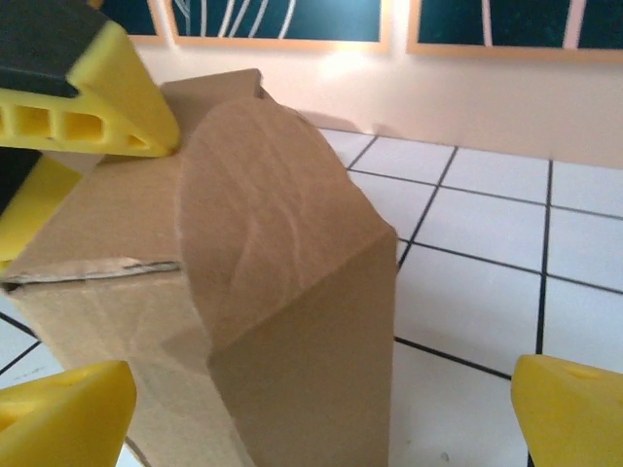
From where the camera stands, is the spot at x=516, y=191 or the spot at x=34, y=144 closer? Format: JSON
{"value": "spot at x=34, y=144"}
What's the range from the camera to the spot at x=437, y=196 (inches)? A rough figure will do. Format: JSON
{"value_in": 15}
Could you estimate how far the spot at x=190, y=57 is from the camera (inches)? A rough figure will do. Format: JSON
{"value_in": 22}
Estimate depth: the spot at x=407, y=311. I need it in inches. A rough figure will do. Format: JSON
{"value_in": 10}
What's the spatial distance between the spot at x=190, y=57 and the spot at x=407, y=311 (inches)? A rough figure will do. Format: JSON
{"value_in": 20}
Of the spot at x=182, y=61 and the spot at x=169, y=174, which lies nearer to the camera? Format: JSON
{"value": "spot at x=169, y=174"}
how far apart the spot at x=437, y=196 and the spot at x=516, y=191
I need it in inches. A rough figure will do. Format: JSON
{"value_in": 3}
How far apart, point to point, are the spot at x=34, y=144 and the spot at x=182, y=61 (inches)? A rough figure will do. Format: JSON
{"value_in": 21}
